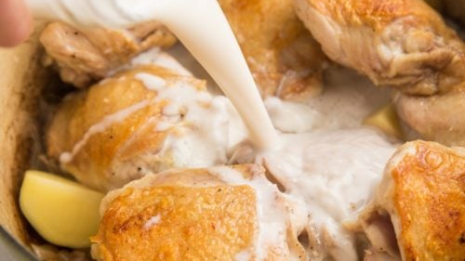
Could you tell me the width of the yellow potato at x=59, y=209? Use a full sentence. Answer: The yellow potato at x=59, y=209 has a width of 3.6 centimetres.
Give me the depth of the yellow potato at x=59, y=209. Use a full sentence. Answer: In this image, the depth of the yellow potato at x=59, y=209 is roughly 66.7 centimetres.
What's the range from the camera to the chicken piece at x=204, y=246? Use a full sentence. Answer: In this image, the depth of the chicken piece at x=204, y=246 is roughly 57.4 centimetres.
